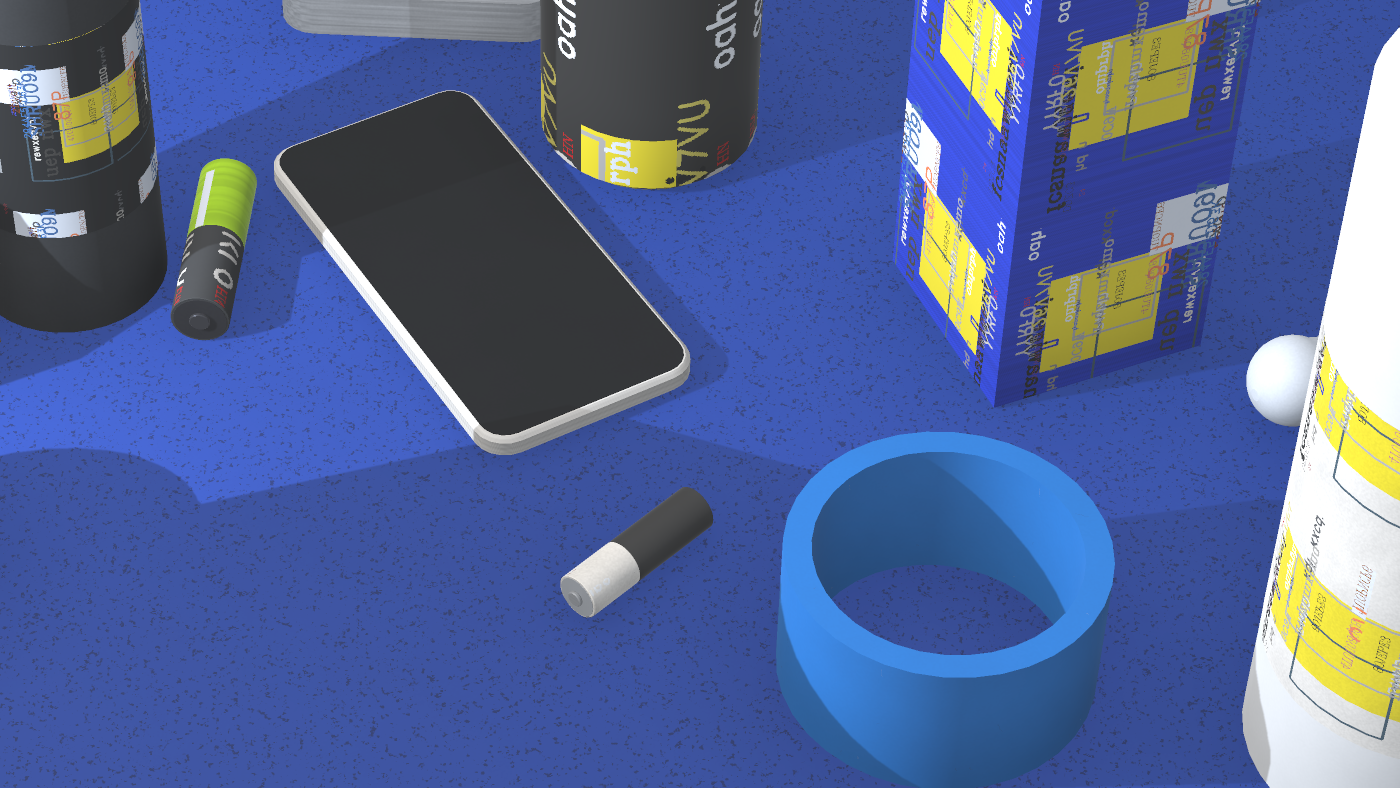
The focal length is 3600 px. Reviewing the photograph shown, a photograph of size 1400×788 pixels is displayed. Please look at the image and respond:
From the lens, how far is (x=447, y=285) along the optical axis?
1.124m

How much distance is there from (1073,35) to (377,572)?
254 mm

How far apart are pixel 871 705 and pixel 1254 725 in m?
0.110

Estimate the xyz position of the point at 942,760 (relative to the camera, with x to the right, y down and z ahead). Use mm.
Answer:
(67, 101, 989)

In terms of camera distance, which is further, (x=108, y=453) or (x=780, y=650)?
(x=108, y=453)

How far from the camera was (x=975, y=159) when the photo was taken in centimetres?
106.3

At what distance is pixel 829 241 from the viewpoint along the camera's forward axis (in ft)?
3.788

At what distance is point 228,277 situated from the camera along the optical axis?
1115mm

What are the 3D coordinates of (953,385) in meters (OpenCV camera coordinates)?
(0.078, -0.003, 1.110)

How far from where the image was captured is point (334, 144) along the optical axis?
1.169 metres

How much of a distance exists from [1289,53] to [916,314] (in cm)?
18.7

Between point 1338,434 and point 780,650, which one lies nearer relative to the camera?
point 1338,434

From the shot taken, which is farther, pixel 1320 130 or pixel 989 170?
pixel 1320 130

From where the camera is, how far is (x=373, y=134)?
1173 mm

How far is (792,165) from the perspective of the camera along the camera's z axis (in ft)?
3.871

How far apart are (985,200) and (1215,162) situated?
6.9 cm

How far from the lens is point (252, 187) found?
114.8cm
